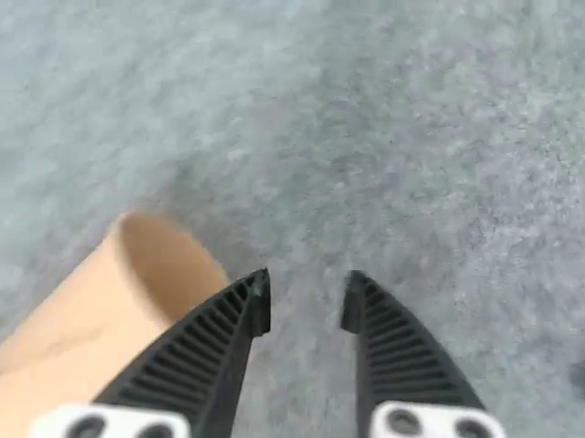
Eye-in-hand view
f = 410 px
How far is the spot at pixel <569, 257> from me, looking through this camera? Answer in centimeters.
18.8 cm
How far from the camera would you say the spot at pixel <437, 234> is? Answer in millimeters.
191 mm
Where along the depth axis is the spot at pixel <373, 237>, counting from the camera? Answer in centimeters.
19.3 cm
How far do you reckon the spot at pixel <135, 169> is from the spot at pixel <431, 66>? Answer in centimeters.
15.3 cm
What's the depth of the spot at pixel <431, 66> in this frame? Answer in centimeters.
19.9 cm
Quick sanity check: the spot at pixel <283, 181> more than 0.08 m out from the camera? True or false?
true
